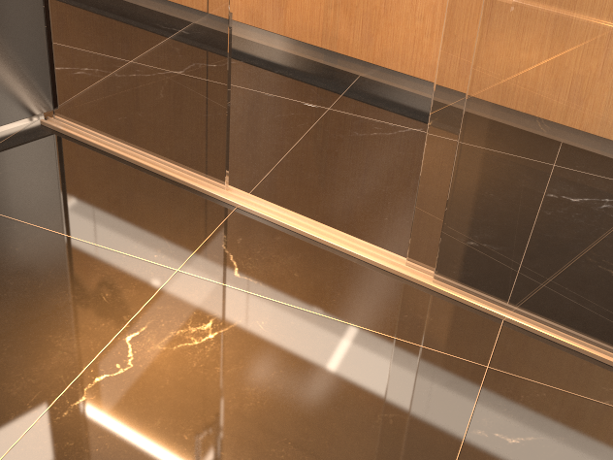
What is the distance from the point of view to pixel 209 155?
121 inches

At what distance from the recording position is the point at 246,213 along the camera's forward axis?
304cm

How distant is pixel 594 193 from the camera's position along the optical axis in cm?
229

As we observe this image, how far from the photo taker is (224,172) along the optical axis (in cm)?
308

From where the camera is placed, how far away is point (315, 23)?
4.05m

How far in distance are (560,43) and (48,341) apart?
1.59m

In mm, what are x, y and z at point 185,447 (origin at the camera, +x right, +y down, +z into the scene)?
(-296, 533, 2145)

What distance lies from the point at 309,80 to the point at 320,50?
0.23m

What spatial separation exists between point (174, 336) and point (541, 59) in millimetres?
1268

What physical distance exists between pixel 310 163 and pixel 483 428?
1421 mm

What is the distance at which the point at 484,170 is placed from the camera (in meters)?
2.45

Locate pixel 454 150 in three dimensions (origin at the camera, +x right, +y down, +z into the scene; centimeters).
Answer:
(44, -23, 251)

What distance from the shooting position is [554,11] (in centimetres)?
213

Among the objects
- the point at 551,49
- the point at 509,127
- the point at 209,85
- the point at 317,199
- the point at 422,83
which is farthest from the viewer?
the point at 422,83

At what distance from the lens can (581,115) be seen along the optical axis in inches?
87.1

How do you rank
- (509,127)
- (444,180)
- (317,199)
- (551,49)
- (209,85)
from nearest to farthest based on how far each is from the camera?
(551,49) → (509,127) → (444,180) → (209,85) → (317,199)

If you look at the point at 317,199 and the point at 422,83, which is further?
the point at 422,83

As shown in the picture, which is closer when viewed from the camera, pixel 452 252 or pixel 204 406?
pixel 204 406

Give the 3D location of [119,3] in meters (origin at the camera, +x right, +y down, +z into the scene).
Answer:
(-0.65, -0.79, 3.00)

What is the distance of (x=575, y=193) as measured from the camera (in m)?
2.32

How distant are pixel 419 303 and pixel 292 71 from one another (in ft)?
5.82

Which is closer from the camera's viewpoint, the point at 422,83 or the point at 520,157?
the point at 520,157

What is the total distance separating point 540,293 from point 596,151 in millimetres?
497
